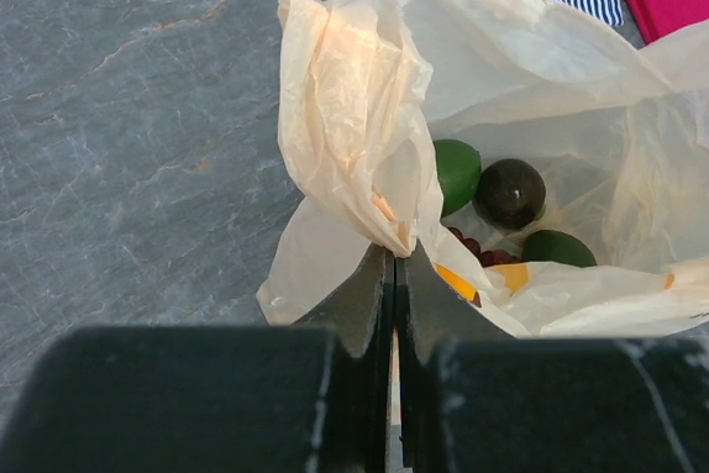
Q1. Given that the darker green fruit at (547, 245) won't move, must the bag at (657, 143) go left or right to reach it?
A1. Left.

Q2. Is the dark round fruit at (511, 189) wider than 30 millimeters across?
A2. Yep.

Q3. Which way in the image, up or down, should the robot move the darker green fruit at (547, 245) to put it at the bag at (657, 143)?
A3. Up.

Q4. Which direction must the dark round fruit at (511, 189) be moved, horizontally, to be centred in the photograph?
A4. Left.

